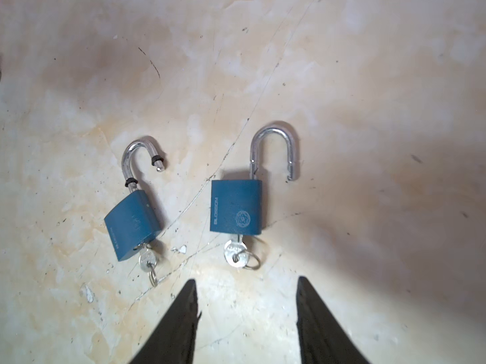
> Suppose the padlock located at <236, 209> got nudged directly away from the key located at <146, 258>. Would it move to the right or left in the image?
right
> Which has fewer pixel columns between it and the image's left edge: the key located at <146, 258> or the padlock located at <236, 209>?
the key
